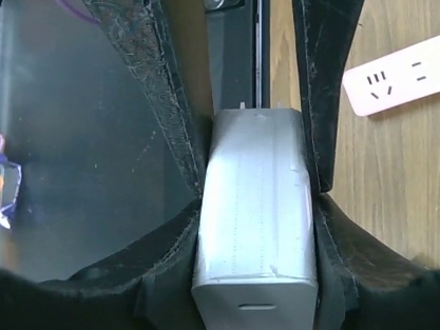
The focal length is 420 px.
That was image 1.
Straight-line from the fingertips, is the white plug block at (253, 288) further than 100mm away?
no
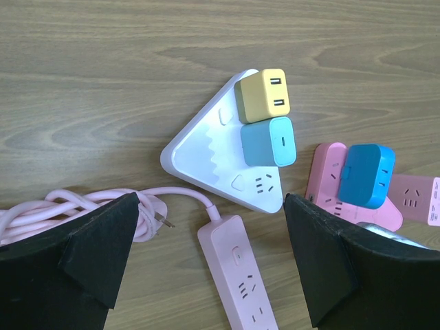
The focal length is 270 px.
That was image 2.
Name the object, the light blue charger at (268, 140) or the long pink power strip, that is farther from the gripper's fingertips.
long pink power strip
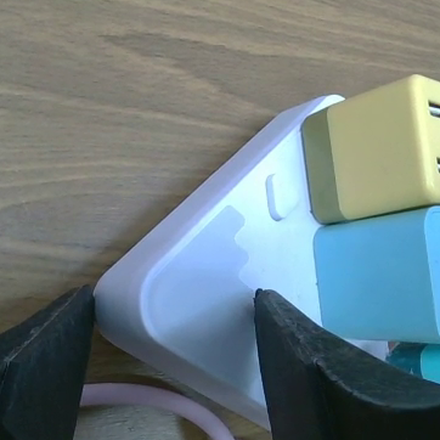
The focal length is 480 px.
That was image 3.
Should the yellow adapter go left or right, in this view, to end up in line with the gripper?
left
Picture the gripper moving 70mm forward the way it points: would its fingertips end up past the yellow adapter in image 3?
yes
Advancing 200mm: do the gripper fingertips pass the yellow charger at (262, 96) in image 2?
yes
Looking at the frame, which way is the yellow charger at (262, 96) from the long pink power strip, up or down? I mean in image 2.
up
